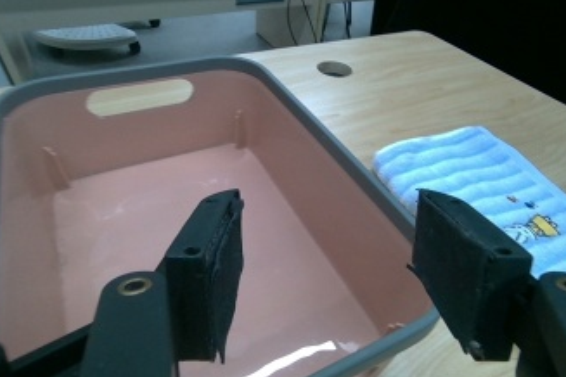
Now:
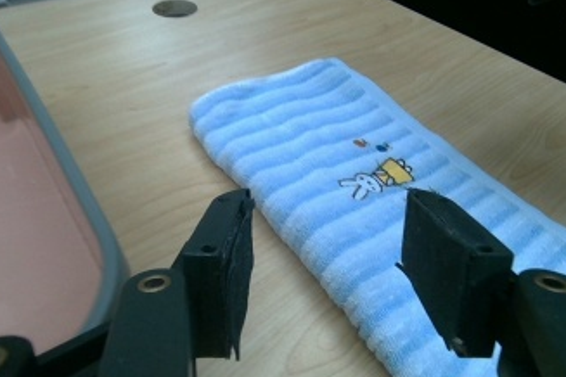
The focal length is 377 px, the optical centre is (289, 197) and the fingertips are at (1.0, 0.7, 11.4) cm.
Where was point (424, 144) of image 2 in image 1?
[565, 206]
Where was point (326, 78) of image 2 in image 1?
[476, 143]
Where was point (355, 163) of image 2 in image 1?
[512, 214]
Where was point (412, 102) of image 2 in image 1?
[546, 170]
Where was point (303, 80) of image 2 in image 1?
[458, 142]
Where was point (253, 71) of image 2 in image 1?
[409, 129]
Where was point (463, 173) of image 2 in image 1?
out of view
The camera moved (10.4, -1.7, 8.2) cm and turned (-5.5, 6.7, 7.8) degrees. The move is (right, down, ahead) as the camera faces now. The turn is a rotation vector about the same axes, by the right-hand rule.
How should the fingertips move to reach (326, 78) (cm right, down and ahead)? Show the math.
Same point in image 1: (476, 143)
Lens distortion: small
Without the rotation = (476, 143) rotated by (5.5, -6.7, -7.8) degrees = (416, 88)
Shift in x = 416 − 326 = 90 px
Pixels from centre = 416 − 289 = 127 px
Depth = (focal length × move right − pixels from centre × move ahead) / shift = (377 × 10.4 − 127 × 8.2) / 90 = (3920.8 − 1041.4) / 90 = 2879.4 / 90 = 32.0 cm
Right of the camera = (x − centre x) × depth / focal length = (326 − 289) × 32.0 / 377 = 3.1 cm
Down from the camera = (y − centre y) × depth / focal length = (78 − 197) × 32.0 / 377 = -10.1 cm
From the fingertips = (right, down, depth) − fingertips = (3.1, -10.1, 32.0) − (1.0, 0.7, 11.4) = (2.1, -10.8, 20.6) cm
Between the fingers? no
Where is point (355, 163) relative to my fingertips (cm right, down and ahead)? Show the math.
Same point in image 1: (512, 214)
Lens distortion: small
Without the rotation = (512, 214) rotated by (5.5, -6.7, -7.8) degrees = (455, 152)
Shift in x = 455 − 355 = 100 px
Pixels from centre = 455 − 289 = 166 px
Depth = (focal length × move right − pixels from centre × move ahead) / shift = (377 × 10.4 − 166 × 8.2) / 100 = (3920.8 − 1361.2) / 100 = 2559.6 / 100 = 25.6 cm
Right of the camera = (x − centre x) × depth / focal length = (355 − 289) × 25.6 / 377 = 4.5 cm
Down from the camera = (y − centre y) × depth / focal length = (163 − 197) × 25.6 / 377 = -2.3 cm
From the fingertips = (right, down, depth) − fingertips = (4.5, -2.3, 25.6) − (1.0, 0.7, 11.4) = (3.5, -3.0, 14.2) cm
Between the fingers? no
